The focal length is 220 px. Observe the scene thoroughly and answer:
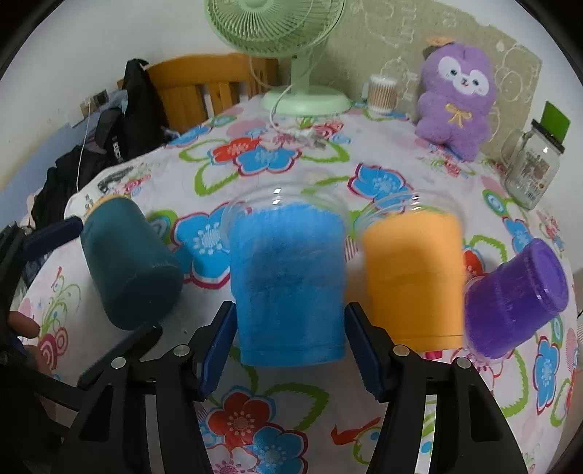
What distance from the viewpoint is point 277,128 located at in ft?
0.98

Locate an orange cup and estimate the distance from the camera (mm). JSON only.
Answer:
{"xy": [414, 277], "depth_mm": 97}

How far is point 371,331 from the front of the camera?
0.09m

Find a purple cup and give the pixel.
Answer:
[517,303]

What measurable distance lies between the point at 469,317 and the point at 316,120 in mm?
334

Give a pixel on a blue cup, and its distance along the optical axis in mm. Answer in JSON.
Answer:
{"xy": [288, 284], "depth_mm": 91}

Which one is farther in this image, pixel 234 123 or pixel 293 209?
pixel 234 123

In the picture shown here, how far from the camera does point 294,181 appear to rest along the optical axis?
0.22 m

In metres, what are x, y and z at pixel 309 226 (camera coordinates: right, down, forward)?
(0.008, -0.010, 0.097)

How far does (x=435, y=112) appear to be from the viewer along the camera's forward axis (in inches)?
9.72

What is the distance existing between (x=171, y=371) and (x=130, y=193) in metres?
0.26

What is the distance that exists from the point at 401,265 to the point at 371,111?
0.39 meters

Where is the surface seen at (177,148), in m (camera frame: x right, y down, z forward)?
(-0.170, -0.154, 0.286)

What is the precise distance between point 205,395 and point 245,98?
67.2 centimetres

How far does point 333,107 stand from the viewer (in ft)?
1.09

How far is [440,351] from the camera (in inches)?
4.70

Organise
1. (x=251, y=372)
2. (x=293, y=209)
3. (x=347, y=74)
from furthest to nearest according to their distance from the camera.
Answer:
1. (x=347, y=74)
2. (x=251, y=372)
3. (x=293, y=209)

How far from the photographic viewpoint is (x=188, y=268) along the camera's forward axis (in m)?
0.17

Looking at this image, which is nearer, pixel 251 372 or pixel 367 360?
pixel 367 360

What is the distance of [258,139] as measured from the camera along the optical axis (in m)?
0.28
